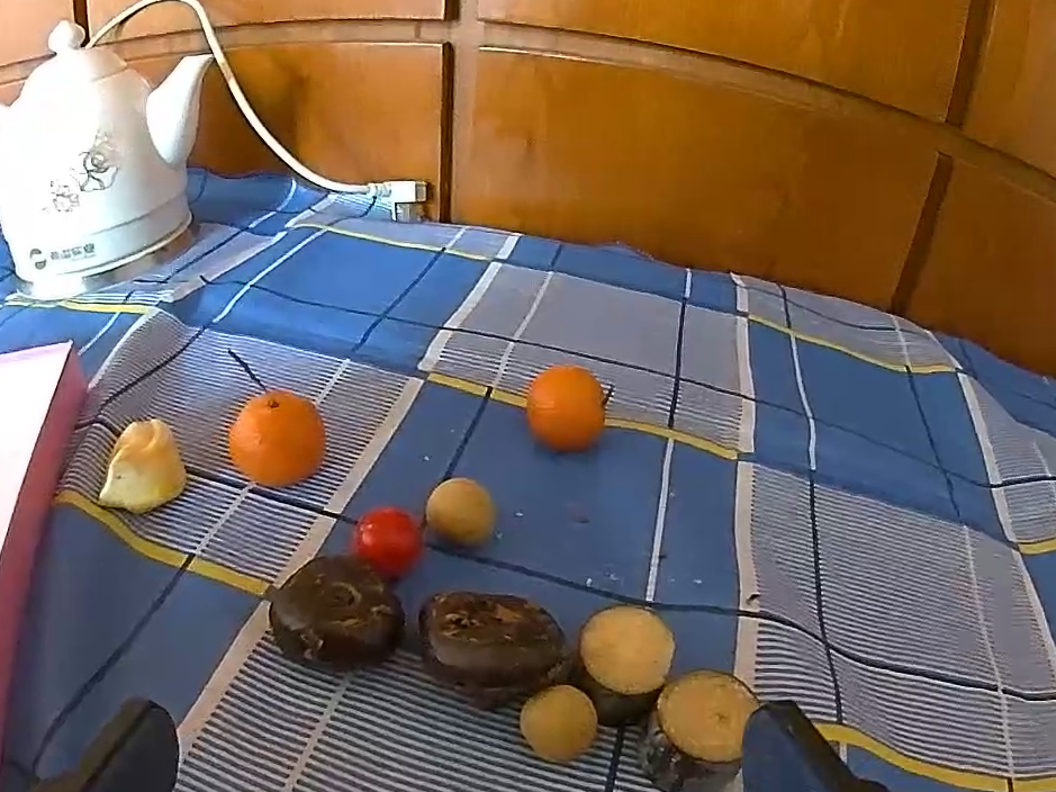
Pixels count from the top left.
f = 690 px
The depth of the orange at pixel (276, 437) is 10.8 in.
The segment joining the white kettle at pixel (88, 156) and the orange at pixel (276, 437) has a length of 11.1 in.
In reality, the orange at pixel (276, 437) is 1.6 in wide.
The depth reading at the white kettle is 14.6 in.
